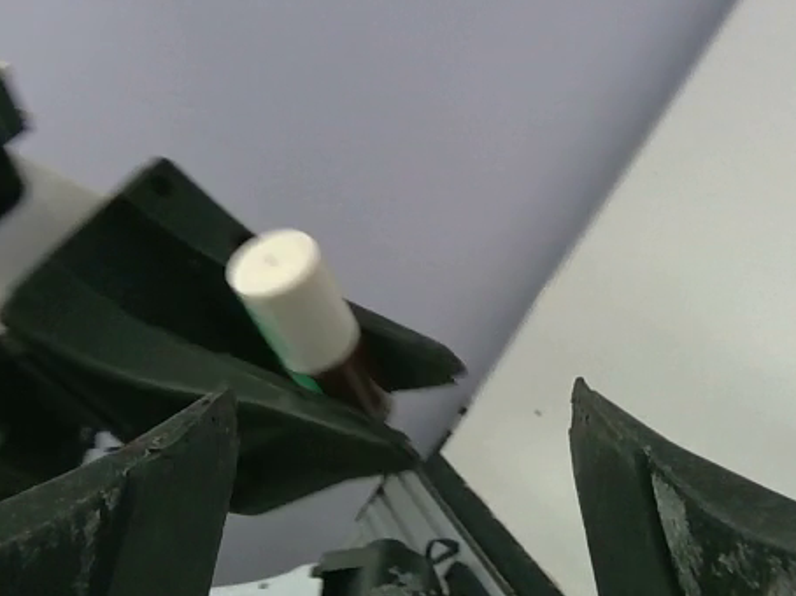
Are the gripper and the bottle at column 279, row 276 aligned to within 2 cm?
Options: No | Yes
No
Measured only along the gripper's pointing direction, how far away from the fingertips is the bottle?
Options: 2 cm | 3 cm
3 cm
